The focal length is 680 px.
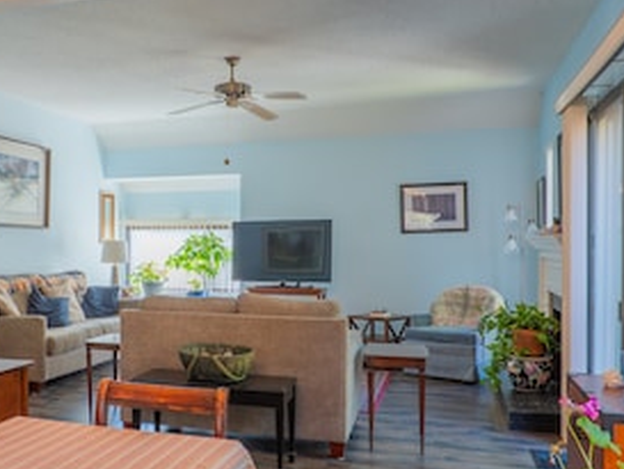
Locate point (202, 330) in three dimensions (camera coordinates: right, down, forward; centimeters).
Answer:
(-70, 60, 420)

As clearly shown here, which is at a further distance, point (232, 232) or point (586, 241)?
point (232, 232)

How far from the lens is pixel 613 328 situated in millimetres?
4353

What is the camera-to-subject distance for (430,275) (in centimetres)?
802

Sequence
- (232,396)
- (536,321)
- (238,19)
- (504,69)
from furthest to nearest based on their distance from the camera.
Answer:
(504,69), (536,321), (238,19), (232,396)

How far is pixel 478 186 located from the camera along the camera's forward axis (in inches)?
314

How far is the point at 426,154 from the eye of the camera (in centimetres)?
810

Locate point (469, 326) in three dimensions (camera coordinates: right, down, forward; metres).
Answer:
(1.51, 0.93, 7.22)

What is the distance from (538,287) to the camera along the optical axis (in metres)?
6.99

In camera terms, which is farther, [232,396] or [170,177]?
[170,177]

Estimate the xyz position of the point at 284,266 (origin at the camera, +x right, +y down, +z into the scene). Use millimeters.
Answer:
(-381, 392, 8270)

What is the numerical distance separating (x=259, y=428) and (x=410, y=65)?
141 inches

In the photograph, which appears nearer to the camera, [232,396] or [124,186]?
[232,396]

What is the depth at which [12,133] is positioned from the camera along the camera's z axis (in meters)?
6.71

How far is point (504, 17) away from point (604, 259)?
1.82m

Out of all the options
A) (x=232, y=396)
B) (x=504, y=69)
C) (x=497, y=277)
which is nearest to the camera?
(x=232, y=396)

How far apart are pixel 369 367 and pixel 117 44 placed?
3.05m

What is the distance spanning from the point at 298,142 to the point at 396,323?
2.43 metres

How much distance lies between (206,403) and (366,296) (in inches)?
244

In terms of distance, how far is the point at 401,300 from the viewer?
26.5ft

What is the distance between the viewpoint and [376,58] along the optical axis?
5963mm

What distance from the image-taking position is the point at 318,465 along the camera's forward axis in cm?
401

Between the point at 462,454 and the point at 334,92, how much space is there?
13.3 ft
